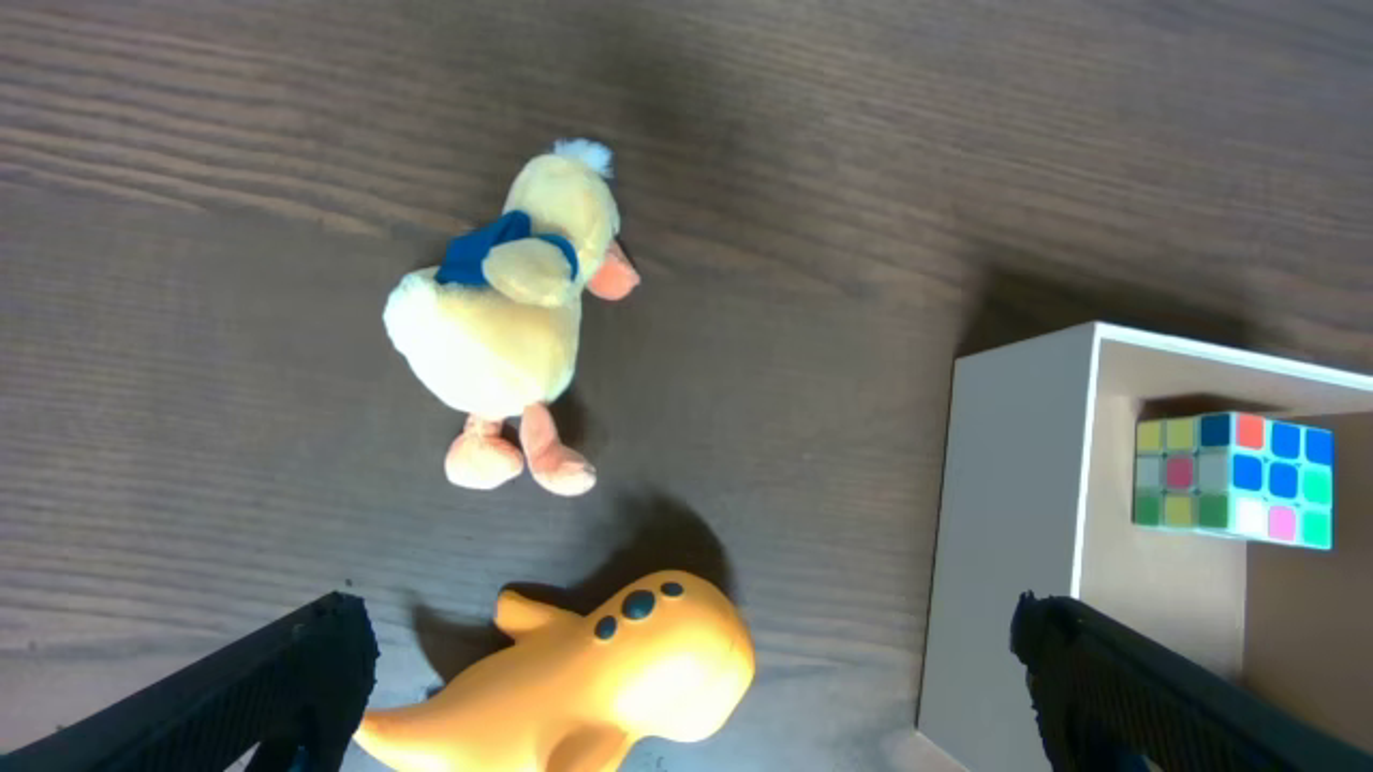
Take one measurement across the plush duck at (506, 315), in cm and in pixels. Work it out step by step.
Physical size ≈ 14.3 cm
Edge pixels: (469, 488), (542, 154)
Size in the image = √((542 − 469)² + (488 − 154)²) = 342 px
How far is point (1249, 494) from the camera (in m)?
0.312
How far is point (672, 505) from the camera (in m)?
0.328
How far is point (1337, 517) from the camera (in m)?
0.330
